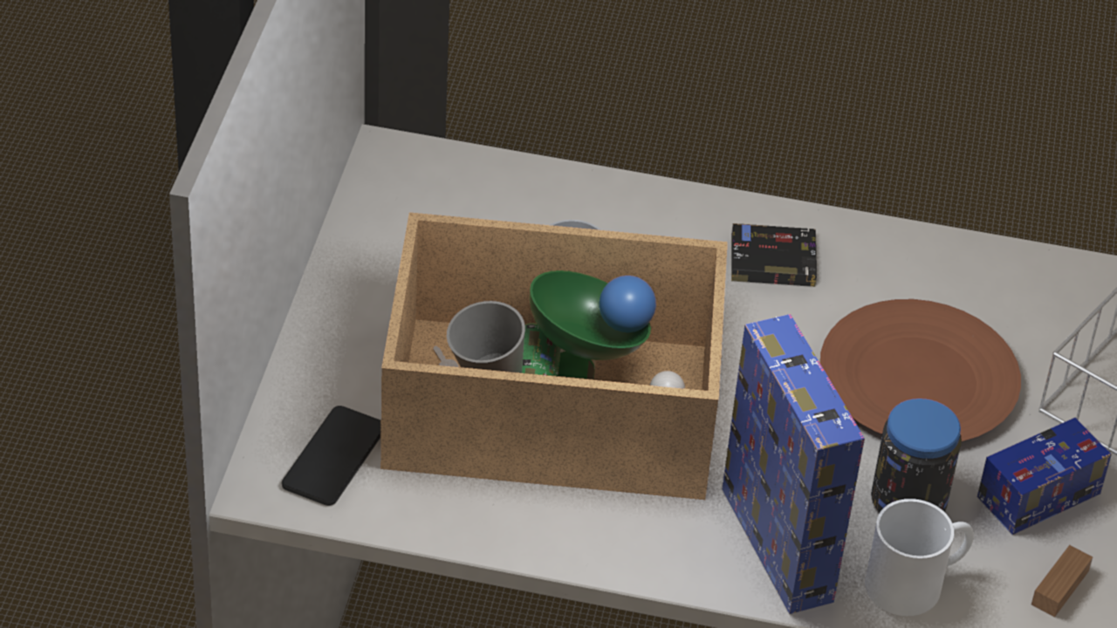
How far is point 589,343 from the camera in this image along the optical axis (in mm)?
3221

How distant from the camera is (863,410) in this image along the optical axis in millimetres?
3370

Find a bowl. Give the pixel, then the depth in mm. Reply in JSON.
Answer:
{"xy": [579, 317], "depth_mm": 3341}

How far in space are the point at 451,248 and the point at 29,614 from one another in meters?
1.22

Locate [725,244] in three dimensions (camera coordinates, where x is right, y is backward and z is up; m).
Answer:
(0.198, -3.335, 0.082)

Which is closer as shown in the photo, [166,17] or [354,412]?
[354,412]

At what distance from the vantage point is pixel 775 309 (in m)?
3.50

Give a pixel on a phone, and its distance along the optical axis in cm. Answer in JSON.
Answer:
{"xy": [333, 455], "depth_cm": 328.1}

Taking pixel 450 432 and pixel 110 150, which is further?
pixel 110 150

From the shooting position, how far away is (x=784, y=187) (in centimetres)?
500.5

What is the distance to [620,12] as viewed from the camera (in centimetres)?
533.4

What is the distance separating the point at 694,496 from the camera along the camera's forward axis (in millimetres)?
3270

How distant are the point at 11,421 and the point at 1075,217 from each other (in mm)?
1887

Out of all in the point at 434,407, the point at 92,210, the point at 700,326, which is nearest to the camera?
the point at 434,407

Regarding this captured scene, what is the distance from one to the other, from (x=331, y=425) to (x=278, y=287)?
0.611 ft

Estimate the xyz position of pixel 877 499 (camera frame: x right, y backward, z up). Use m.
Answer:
(0.369, -3.258, -0.215)

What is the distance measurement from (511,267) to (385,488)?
0.32 m

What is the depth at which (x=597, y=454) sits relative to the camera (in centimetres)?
323.4

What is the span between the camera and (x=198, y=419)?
10.148 ft
